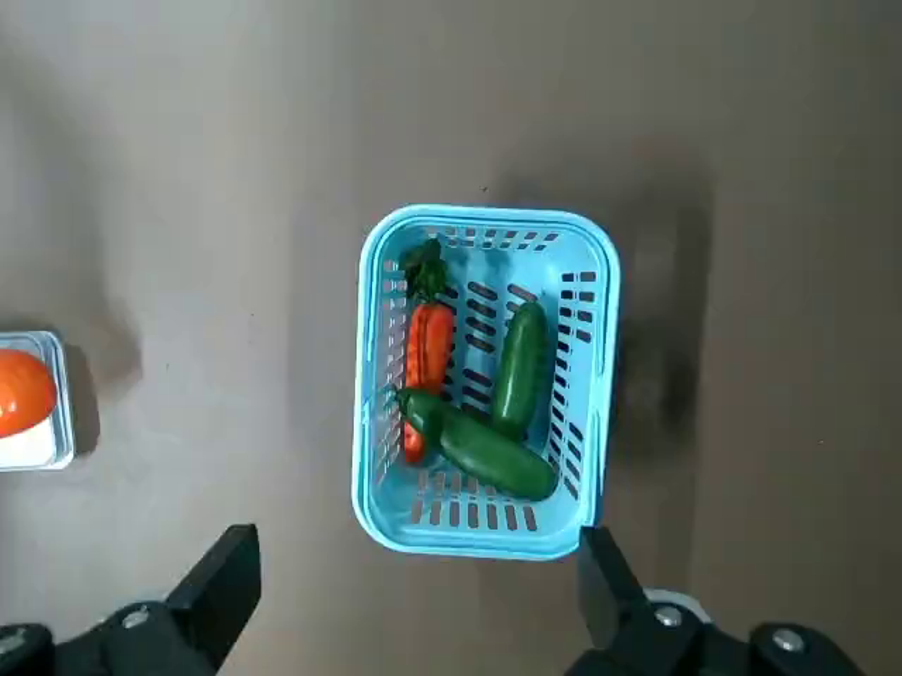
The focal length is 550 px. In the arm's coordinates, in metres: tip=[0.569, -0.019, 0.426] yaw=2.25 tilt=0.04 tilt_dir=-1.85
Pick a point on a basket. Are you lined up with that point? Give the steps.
Basket: at (372, 478)
Going straight down, the gripper lands at: (456, 360)
Error right in the picture ≈ -0.066 m
Error up in the picture ≈ -0.080 m
Picture right, in the arm's axes = (cos(yaw), sin(yaw)) = (cos(2.25), sin(2.25)) = (-0.628, 0.778)
Picture up, in the arm's axes = (-sin(yaw), cos(yaw)) = (-0.778, -0.628)
Move = error right × picture right + error up × picture up = -0.066 × (-0.628, 0.778) + (-0.080) × (-0.778, -0.628) = (0.104, -0.001) m
Target = tip + move = (0.569, -0.019) + (0.104, -0.001) = (0.673, -0.020) m
Length of the move = √(0.104² + (-0.001)²) = 0.104 m
Lined up (within 0.02 m)? 0.104 ≥ 0.02, so no
